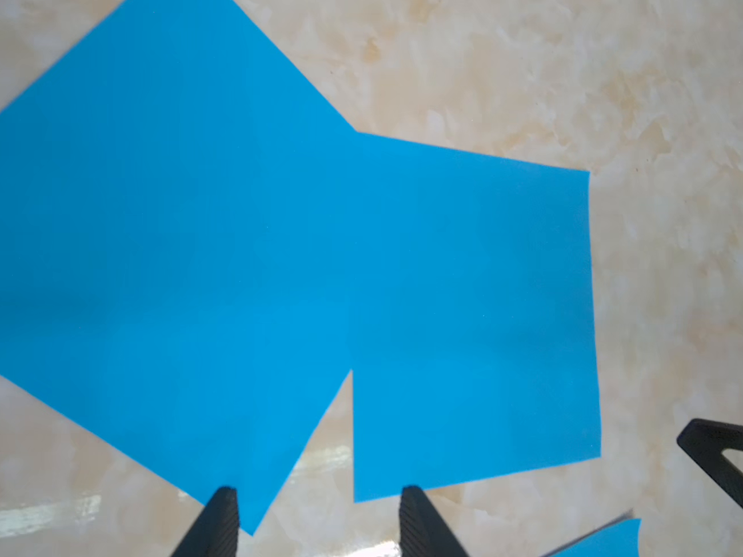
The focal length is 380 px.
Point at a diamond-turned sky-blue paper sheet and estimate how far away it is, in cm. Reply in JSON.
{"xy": [110, 224], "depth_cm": 17.0}
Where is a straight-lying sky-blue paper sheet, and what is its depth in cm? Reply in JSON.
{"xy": [472, 313], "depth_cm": 23.6}
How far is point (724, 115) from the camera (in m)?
0.35
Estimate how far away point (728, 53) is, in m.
0.36
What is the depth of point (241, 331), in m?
0.19
